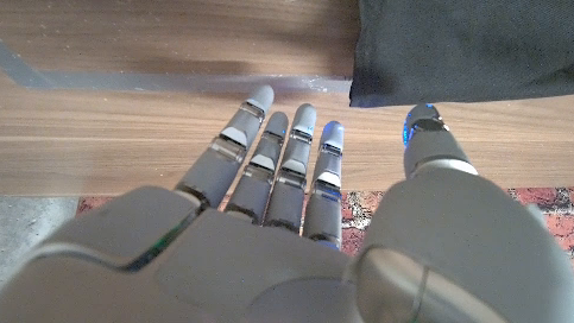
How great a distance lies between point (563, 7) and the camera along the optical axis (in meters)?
0.136

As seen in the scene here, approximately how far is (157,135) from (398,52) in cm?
22.9

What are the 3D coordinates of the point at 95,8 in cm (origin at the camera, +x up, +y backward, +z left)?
(7.6, -15.2, 10.2)

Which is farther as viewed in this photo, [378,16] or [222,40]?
[222,40]

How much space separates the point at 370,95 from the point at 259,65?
7.9 cm

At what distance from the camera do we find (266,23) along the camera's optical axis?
0.158 meters

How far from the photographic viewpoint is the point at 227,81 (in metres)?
0.202

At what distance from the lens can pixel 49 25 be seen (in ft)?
0.531

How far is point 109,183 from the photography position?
1.242 ft

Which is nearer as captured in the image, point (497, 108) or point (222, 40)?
point (222, 40)

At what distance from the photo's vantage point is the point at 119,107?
0.750ft

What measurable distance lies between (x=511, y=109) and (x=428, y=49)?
0.156m

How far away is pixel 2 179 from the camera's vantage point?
35.8 centimetres

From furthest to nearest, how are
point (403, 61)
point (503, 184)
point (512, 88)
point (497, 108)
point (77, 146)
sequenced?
point (503, 184)
point (77, 146)
point (497, 108)
point (512, 88)
point (403, 61)

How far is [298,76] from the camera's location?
0.647ft

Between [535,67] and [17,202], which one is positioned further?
[17,202]

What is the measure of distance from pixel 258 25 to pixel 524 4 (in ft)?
0.483

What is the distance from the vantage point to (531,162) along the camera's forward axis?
1.124 ft

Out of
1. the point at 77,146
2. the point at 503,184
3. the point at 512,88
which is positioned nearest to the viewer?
the point at 512,88

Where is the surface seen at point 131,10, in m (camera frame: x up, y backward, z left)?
(0.076, -0.153, 0.084)

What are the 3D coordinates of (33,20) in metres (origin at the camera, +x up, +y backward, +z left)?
(0.072, -0.159, 0.139)

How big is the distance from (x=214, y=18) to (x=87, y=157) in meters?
0.242

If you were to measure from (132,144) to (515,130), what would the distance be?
0.405 meters
